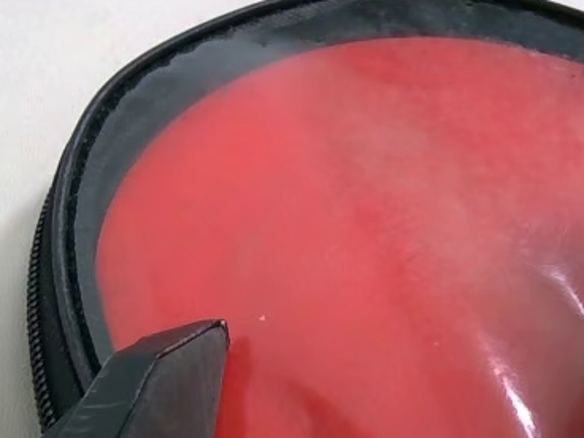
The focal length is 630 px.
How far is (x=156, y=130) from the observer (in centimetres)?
14.7

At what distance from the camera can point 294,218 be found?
0.434 ft

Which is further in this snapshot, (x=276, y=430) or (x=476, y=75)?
(x=476, y=75)

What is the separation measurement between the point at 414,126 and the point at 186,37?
6.1 centimetres

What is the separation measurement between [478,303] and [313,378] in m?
0.04

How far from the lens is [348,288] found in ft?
0.40

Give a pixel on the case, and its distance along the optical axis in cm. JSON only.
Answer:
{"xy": [424, 281], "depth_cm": 12.3}

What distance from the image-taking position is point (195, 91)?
159mm

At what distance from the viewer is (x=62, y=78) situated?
0.627 feet

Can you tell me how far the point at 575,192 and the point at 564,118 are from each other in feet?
0.10

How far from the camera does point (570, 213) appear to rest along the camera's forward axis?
13.8 cm

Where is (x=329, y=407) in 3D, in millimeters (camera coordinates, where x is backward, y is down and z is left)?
(-103, 31, -6)

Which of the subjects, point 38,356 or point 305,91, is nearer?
point 38,356

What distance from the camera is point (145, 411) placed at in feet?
0.23

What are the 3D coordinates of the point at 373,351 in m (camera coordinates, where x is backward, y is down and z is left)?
(-0.111, 0.024, -0.015)

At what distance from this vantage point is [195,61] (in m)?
0.17

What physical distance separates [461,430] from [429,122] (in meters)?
0.09

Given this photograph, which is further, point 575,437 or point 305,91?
point 305,91
